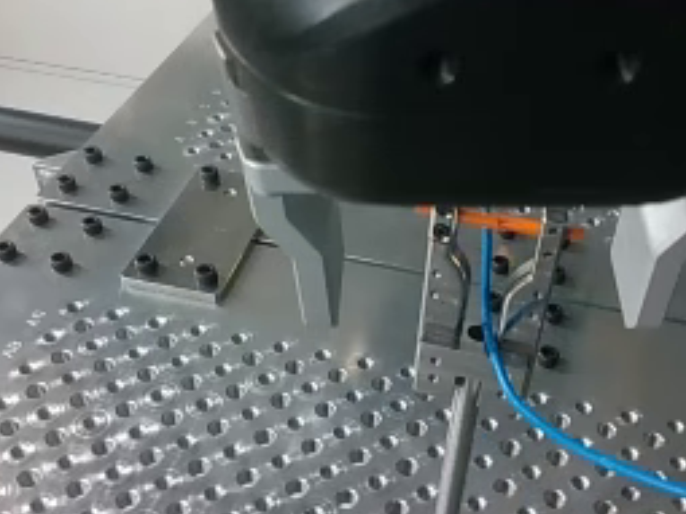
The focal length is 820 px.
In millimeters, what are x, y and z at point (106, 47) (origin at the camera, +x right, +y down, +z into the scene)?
(-508, -453, 1838)

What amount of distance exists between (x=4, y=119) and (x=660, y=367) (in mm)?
450

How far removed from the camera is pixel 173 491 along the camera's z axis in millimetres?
323

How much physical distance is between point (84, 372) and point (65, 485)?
57mm

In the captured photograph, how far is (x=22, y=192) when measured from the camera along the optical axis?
1.60 meters

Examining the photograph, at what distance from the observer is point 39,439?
13.43 inches

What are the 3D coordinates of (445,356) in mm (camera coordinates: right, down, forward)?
(27, 27, 216)

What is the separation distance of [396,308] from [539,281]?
205 mm

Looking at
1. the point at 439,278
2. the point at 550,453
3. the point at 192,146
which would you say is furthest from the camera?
the point at 192,146

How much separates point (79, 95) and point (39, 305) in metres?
1.57

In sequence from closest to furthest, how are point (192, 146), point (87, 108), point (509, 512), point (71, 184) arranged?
point (509, 512) → point (71, 184) → point (192, 146) → point (87, 108)

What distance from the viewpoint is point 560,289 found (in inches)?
16.19

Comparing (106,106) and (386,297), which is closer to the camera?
(386,297)

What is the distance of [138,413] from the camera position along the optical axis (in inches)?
13.84

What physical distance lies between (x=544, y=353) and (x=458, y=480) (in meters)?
0.13

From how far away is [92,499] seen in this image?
320 millimetres

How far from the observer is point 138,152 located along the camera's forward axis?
500 millimetres

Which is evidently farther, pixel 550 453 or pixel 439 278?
pixel 550 453

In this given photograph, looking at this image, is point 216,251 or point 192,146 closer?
point 216,251

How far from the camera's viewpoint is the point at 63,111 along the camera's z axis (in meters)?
1.82

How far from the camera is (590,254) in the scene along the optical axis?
17.04 inches

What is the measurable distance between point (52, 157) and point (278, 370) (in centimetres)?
24.1

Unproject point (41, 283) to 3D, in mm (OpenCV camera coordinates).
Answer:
(-144, 13, 411)
